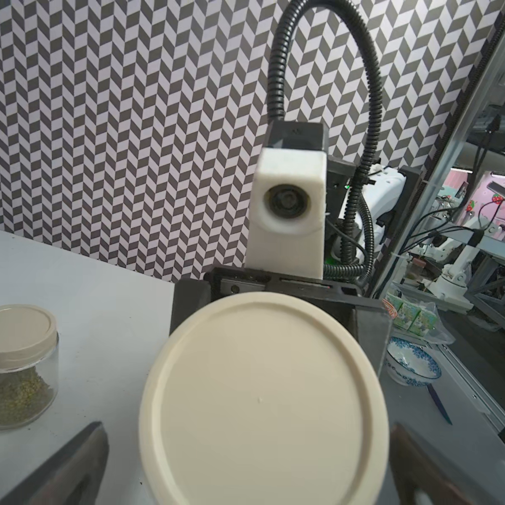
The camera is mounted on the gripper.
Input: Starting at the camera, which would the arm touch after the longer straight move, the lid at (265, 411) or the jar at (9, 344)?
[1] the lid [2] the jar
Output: [2]
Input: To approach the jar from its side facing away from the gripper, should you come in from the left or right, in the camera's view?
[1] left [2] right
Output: [1]
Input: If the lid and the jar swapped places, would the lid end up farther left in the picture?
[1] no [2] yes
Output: [2]
